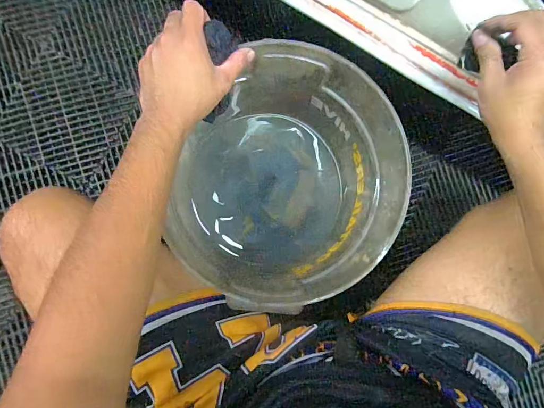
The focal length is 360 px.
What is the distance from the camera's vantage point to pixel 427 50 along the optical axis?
1.511 feet

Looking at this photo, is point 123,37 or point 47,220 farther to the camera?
point 123,37

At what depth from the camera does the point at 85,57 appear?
67.7 cm

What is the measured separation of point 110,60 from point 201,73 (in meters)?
0.414

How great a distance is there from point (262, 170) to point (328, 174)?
0.407 feet

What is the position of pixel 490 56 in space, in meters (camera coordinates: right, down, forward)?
(0.233, -0.157, 0.380)

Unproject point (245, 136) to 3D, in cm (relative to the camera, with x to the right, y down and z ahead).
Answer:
(-4.7, -12.2, 64.4)

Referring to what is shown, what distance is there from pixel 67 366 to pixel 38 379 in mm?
16

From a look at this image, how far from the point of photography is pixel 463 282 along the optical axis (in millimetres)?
450

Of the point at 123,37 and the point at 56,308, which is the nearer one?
the point at 56,308

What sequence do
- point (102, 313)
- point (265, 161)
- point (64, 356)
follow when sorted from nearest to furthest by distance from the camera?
point (64, 356) → point (102, 313) → point (265, 161)

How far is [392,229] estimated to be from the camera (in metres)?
0.441

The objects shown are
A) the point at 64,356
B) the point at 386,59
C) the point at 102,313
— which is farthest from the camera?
the point at 386,59

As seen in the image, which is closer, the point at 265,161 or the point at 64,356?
the point at 64,356

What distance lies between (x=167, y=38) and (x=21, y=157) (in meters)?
0.473

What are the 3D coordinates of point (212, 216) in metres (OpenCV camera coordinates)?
(-0.106, 0.022, 0.636)

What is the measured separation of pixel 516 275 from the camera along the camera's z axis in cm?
43.5

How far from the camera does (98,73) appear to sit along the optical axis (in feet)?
2.235

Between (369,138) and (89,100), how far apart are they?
1.735 ft

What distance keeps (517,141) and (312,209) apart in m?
0.366

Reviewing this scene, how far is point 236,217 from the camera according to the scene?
0.655 metres

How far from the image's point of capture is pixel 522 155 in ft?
1.190

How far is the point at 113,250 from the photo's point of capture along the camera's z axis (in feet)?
0.906
